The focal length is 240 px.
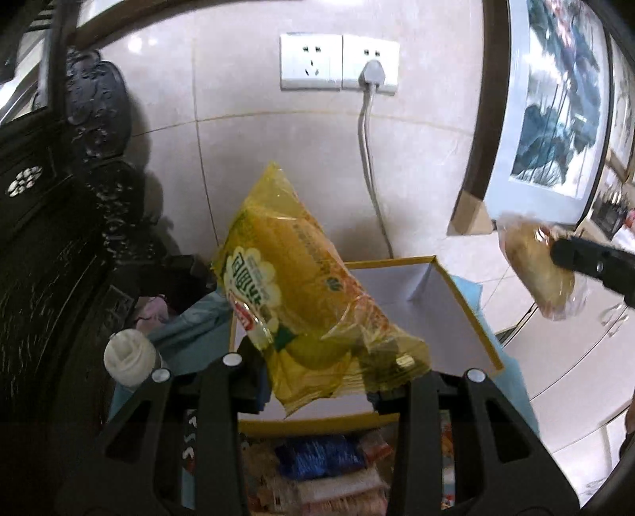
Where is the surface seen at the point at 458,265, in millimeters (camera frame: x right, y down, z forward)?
(360, 32, 545)

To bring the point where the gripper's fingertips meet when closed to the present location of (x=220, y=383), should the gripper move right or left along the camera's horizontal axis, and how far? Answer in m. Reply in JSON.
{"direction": "left", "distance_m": 0.030}

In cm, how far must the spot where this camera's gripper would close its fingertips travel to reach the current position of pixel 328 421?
13.3

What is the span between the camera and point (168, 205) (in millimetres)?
372

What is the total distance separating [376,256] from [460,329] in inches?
9.25

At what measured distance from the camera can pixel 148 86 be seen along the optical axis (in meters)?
0.24

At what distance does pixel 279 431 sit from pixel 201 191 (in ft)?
1.20

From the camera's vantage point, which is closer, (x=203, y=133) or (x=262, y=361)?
(x=262, y=361)

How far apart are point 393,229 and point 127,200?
46.6cm

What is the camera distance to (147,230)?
1.010ft

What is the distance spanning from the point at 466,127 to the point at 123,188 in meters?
0.56

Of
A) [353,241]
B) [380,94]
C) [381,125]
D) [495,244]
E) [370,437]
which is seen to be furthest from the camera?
[495,244]

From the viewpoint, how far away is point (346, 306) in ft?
0.23

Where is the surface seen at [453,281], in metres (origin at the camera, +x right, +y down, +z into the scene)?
(0.211, 0.043, 0.333)

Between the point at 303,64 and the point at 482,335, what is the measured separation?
440 millimetres

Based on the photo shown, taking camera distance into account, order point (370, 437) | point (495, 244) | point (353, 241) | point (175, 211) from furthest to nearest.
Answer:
point (495, 244) > point (353, 241) > point (175, 211) > point (370, 437)

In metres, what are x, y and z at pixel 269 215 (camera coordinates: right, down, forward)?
(-0.019, -0.015, 0.095)

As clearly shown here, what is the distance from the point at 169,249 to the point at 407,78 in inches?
20.66

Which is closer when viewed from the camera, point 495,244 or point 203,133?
point 203,133

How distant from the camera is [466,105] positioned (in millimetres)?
305

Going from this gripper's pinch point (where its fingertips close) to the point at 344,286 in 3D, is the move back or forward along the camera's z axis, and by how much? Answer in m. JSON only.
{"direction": "back", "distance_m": 0.054}

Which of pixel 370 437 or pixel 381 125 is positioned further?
pixel 381 125

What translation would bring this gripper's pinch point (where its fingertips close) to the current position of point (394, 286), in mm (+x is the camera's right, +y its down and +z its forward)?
(137, 24, 280)

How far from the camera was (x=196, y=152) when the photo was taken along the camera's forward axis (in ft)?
1.06

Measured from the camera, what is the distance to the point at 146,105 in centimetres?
25.7

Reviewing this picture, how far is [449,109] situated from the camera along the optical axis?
31.2 cm

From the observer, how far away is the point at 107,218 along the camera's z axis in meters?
0.28
